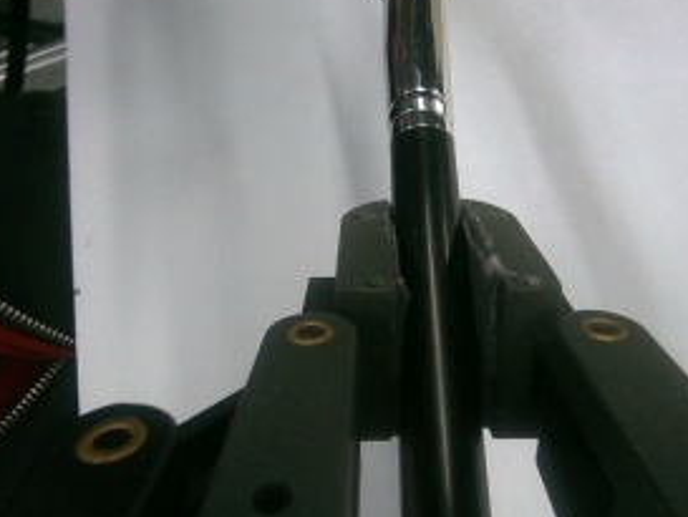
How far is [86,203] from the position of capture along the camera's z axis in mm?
228

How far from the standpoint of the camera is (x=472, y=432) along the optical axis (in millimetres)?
80

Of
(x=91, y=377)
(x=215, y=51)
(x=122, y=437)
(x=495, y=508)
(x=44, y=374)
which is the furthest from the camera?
(x=215, y=51)

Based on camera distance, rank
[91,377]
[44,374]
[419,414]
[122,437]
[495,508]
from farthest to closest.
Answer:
[44,374]
[91,377]
[495,508]
[419,414]
[122,437]

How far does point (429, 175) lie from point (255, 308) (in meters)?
0.117

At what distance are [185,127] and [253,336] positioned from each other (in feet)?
0.320

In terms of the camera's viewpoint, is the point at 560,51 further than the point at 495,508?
Yes

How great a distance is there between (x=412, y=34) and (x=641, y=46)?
0.142 metres

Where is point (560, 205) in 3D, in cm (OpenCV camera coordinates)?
(7.3, -1.8, 18.0)

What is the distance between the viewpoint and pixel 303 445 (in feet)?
0.177

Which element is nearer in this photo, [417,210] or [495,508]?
[417,210]

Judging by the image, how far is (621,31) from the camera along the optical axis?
20.1 centimetres

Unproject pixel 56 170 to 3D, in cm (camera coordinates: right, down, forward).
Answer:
(-13.3, -4.1, 26.6)

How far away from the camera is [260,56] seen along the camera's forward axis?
0.236 metres

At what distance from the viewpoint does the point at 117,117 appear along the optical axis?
24.2cm

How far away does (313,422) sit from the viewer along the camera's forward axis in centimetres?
5.7

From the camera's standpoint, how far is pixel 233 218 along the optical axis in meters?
0.209

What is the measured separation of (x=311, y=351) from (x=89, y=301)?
0.166m

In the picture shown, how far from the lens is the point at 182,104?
0.236 meters

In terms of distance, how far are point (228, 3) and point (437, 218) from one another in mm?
212

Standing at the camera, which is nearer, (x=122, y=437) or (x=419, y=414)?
(x=122, y=437)

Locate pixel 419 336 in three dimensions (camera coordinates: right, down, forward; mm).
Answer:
(12, 12, 85)
